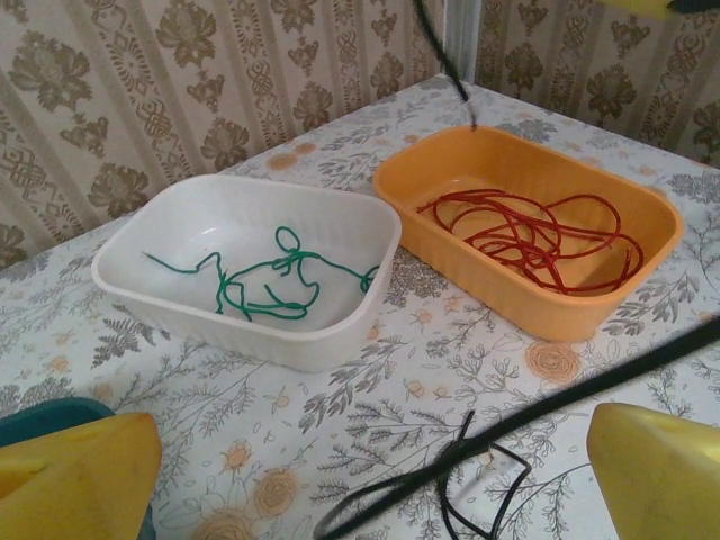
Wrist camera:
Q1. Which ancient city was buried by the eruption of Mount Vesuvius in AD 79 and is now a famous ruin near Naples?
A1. Pompeii

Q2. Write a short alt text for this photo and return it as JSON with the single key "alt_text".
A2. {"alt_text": "Yellow gripper fingers over a floral-patterned table with containers of coloured cords and patterned wallpaper behind"}

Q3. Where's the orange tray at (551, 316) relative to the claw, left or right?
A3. right

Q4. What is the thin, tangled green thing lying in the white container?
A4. A piece of cord or wire

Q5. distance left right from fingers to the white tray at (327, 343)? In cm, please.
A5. 2.7 cm left

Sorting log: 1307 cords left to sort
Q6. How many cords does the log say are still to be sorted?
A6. 1307 cords

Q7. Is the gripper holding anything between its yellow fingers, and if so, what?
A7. Nothing, the fingers are apart

